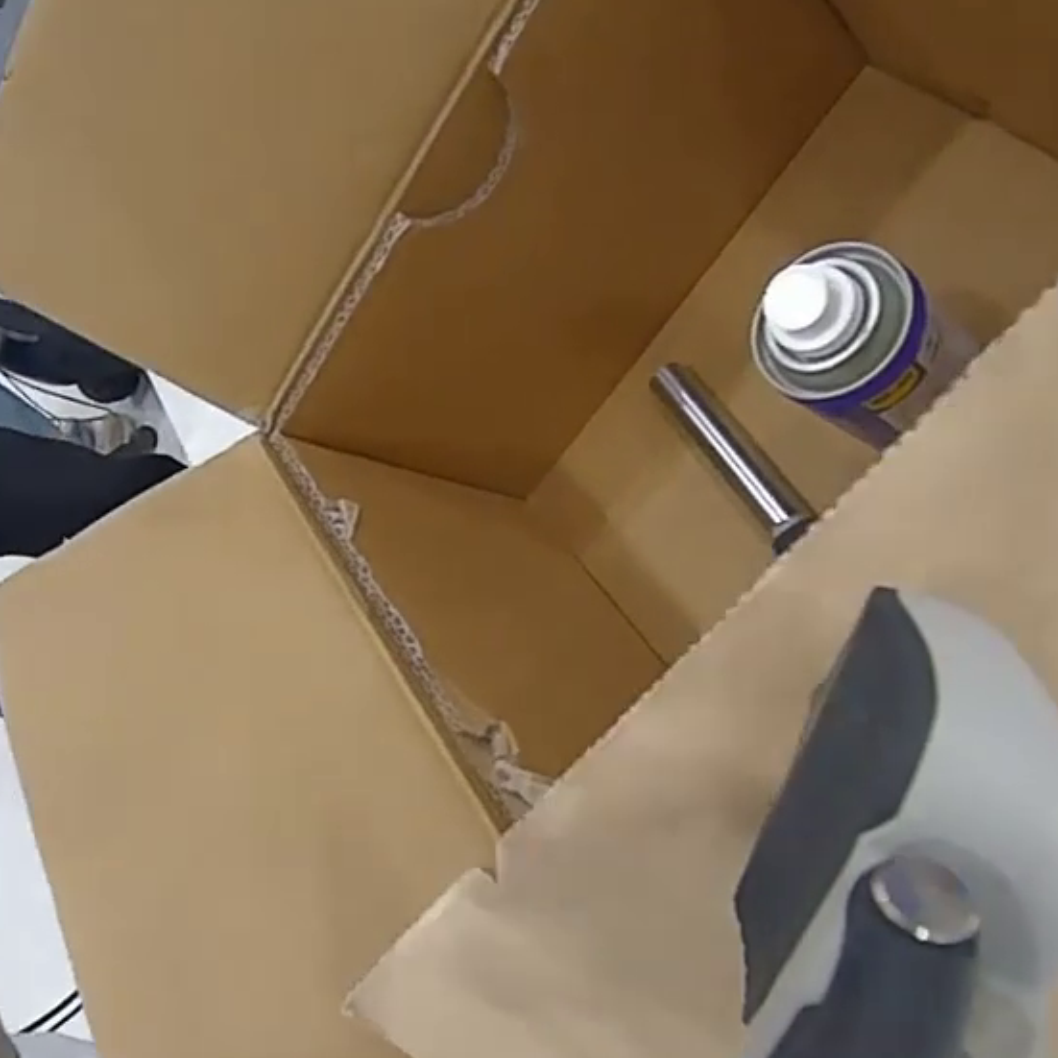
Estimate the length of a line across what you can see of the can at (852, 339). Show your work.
Actual size ≈ 4.3 cm
Endpoints: (796, 400), (913, 275)
Size in pixels = √((913 - 796)² + (400 - 275)²) = 171 px
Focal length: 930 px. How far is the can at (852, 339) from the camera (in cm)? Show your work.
Distance from the camera = focal length × actual size / size in pixels = 930 × 4.3 / 171 = 23.4 cm
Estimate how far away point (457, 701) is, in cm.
26.9
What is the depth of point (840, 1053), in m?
0.07
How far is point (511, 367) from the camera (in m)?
0.38
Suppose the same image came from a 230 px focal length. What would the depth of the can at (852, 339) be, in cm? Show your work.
Distance from the camera = focal length × actual size / size in pixels = 230 × 4.3 / 171 = 5.8 cm
